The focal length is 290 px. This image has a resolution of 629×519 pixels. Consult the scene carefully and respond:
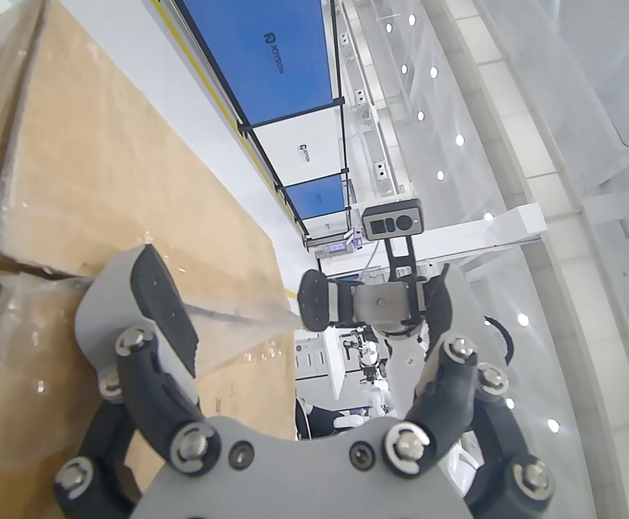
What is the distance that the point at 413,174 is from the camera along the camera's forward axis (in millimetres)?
6638

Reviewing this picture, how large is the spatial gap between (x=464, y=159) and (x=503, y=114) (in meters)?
1.157

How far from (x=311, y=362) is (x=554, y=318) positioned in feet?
14.743

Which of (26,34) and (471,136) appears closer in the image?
(26,34)

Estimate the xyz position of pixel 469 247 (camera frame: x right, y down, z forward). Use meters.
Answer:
(2.703, -0.205, 5.091)

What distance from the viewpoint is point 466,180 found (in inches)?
234.15

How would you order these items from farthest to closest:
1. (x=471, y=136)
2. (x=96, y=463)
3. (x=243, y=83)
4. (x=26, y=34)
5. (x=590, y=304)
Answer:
1. (x=471, y=136)
2. (x=590, y=304)
3. (x=243, y=83)
4. (x=26, y=34)
5. (x=96, y=463)

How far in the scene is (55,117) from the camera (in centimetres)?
9.4

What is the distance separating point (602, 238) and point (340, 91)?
4497mm

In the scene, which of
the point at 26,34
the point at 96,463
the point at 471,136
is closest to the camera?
the point at 96,463

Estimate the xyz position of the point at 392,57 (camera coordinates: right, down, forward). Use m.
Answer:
(1.816, -4.732, 6.546)

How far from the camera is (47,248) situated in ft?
0.281

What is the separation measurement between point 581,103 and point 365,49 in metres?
4.657

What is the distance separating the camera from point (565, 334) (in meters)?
4.619

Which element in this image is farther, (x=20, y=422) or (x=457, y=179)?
(x=457, y=179)

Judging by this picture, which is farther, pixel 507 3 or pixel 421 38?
pixel 421 38

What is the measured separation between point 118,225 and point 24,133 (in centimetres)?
4.5

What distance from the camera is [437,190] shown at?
648.8cm

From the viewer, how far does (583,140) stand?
403.5 cm

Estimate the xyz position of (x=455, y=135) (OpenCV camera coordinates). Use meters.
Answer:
(2.912, -2.563, 5.896)

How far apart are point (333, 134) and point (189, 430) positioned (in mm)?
3419

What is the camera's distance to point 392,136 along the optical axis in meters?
6.868

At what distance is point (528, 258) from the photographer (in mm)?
5051
